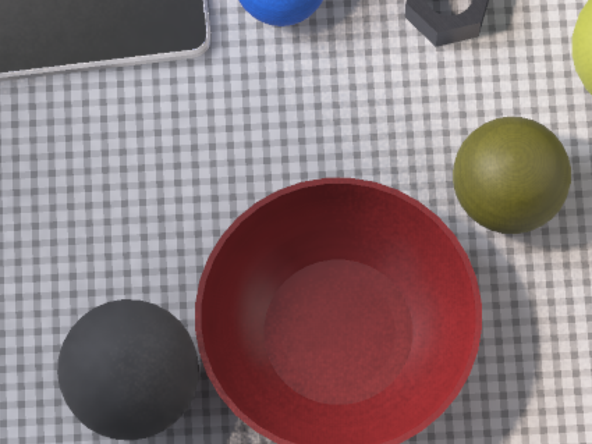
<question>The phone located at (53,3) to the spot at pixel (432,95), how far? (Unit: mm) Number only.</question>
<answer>197</answer>
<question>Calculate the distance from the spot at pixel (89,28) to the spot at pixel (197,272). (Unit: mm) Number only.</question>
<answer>137</answer>
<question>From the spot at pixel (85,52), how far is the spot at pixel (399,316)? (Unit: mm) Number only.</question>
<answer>207</answer>
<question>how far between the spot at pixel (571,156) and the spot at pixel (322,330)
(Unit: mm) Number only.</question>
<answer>152</answer>
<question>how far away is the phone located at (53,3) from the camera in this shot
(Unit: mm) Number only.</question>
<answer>1144</answer>
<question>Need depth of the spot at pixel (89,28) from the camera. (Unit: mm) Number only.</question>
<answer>1139</answer>
